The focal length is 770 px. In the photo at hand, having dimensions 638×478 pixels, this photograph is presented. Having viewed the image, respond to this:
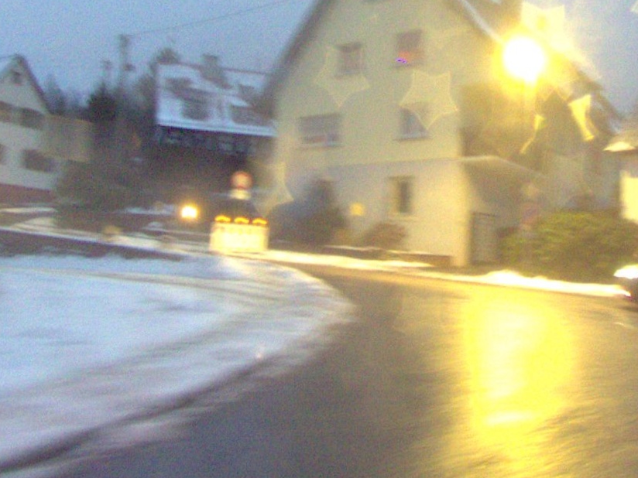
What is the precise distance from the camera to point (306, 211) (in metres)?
29.8

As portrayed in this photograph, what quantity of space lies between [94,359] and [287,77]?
89.5 ft

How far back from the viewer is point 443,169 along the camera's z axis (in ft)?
92.6

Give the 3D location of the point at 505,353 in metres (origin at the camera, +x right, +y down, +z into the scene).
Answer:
(2.13, 1.25, 8.71)

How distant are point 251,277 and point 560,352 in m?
7.41

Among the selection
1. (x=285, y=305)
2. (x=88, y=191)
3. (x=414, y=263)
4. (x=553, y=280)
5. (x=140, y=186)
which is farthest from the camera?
(x=140, y=186)

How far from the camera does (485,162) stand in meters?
28.5

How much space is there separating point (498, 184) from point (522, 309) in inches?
728

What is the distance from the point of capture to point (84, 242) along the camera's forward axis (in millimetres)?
22380

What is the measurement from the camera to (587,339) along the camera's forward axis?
9719 mm

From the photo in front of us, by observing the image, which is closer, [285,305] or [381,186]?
[285,305]

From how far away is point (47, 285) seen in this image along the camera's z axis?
1189 centimetres

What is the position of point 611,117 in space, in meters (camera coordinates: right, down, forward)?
(14.01, -5.64, 36.71)

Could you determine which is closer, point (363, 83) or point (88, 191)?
point (363, 83)

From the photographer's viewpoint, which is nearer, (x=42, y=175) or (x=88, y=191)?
(x=88, y=191)

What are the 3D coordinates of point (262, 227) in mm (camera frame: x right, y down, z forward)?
(-2103, -421, 28389)

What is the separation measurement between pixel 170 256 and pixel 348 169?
13.6 meters

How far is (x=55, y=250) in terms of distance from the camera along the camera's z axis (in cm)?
2339

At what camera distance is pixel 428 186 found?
93.7 ft

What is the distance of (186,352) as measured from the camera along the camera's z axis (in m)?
7.00

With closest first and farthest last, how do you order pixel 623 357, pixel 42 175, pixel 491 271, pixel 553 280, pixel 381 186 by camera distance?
1. pixel 623 357
2. pixel 553 280
3. pixel 491 271
4. pixel 381 186
5. pixel 42 175

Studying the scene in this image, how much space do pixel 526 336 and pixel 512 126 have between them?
23.3 meters

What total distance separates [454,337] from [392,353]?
1.35 meters
